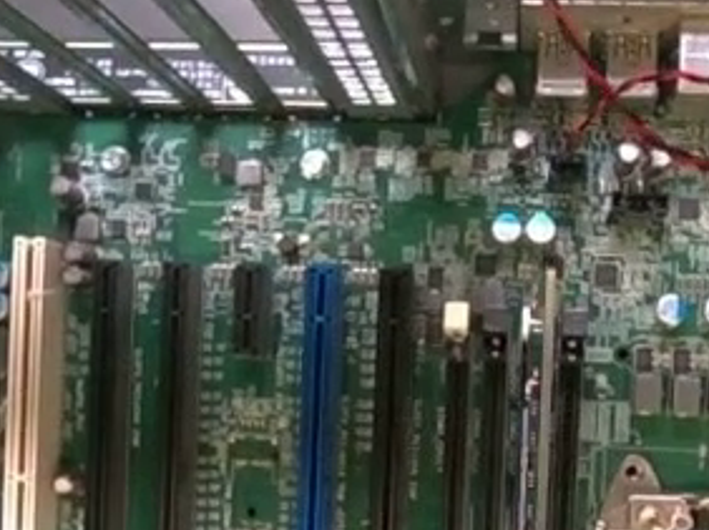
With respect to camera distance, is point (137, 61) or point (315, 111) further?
point (315, 111)

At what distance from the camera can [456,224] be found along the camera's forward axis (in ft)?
0.924

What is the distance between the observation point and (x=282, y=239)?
286 mm

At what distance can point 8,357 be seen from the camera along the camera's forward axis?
295mm

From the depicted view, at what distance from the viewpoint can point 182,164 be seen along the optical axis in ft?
0.976

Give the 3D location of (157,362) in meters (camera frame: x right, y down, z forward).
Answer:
(-0.056, 0.029, 0.290)

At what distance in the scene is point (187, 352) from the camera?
28.2 centimetres

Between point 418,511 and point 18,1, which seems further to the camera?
point 418,511

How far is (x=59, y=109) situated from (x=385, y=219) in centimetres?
10.0

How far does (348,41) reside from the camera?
9.04 inches

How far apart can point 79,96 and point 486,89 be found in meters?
0.113

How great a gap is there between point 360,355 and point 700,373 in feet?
0.311

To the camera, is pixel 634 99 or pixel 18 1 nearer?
pixel 18 1

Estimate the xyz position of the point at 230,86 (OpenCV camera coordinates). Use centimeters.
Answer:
(-3.2, -4.6, 27.0)

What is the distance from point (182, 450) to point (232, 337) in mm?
35

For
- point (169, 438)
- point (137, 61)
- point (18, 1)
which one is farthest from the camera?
point (169, 438)

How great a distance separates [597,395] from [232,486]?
0.351ft

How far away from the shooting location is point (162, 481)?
0.912 ft

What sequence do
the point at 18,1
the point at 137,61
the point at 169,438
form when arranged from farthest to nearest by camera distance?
the point at 169,438, the point at 137,61, the point at 18,1

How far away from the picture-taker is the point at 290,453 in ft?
0.924

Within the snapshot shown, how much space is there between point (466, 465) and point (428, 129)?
96mm

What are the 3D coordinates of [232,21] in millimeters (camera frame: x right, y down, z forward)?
(-26, -52, 225)

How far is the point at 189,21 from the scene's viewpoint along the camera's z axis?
22.4cm
